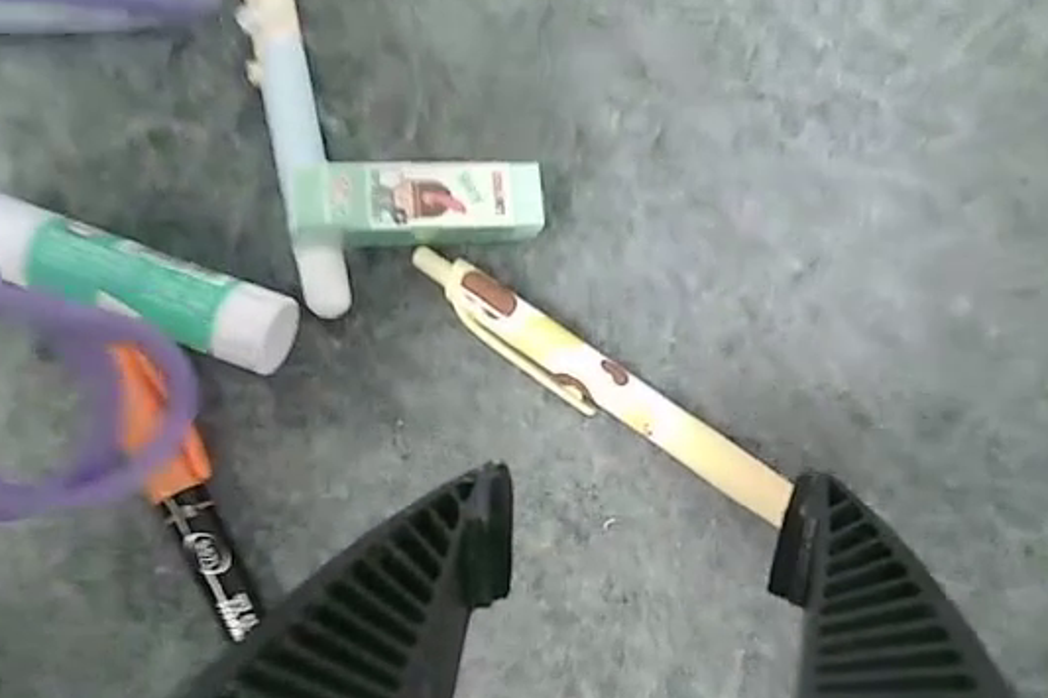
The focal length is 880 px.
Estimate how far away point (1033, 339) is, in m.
0.230
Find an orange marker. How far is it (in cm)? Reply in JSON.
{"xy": [185, 488], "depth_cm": 21.2}
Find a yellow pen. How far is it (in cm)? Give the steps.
Position in the image: (598, 394)
Edges: (581, 412), (616, 362)
Size in pixels = √((616 − 581)² + (412 − 362)²) = 61 px
Real size ≈ 1.6 cm
Depth = focal length × real size ÷ size in pixels = 880 × 1.6 ÷ 61 = 23.1 cm
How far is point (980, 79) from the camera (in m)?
0.244
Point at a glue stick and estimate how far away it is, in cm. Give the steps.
Position in the image: (116, 282)
Edges: (108, 307), (132, 241)
Size in pixels = √((132 − 108)² + (307 − 241)²) = 70 px
Real size ≈ 1.7 cm
Depth = focal length × real size ÷ size in pixels = 880 × 1.7 ÷ 70 = 21.4 cm
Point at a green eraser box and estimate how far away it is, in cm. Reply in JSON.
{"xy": [417, 203], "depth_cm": 21.5}
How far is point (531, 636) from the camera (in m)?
0.216
